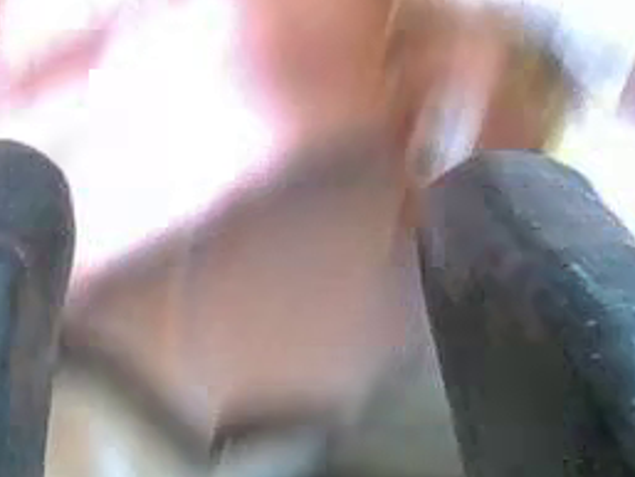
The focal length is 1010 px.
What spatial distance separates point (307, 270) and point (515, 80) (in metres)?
0.07

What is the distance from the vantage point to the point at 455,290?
0.10 metres

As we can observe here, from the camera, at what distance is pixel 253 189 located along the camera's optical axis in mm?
217

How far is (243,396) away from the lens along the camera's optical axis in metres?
0.26

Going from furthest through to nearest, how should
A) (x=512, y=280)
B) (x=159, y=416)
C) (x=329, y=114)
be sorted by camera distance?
(x=159, y=416)
(x=329, y=114)
(x=512, y=280)

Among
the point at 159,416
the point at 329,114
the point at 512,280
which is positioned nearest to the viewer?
the point at 512,280

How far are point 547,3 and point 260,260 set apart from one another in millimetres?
89

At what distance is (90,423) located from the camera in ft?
0.83

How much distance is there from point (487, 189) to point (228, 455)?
0.18m

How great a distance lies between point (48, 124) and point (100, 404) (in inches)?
2.86

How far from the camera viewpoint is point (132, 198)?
22.0 centimetres

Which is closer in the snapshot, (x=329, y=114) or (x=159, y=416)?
(x=329, y=114)

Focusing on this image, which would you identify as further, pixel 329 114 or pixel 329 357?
pixel 329 357

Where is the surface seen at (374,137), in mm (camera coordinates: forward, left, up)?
(207, -11, 21)

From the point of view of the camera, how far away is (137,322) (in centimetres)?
24.3

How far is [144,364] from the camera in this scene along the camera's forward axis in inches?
9.81

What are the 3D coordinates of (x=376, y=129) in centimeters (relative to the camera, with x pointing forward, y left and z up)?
(20.7, -1.2, 2.2)

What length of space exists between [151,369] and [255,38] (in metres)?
0.09

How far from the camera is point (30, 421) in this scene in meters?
0.08

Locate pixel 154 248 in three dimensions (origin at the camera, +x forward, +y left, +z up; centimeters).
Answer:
(22.0, 3.6, -0.2)

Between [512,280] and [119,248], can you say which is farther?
[119,248]

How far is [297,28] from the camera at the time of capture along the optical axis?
216mm
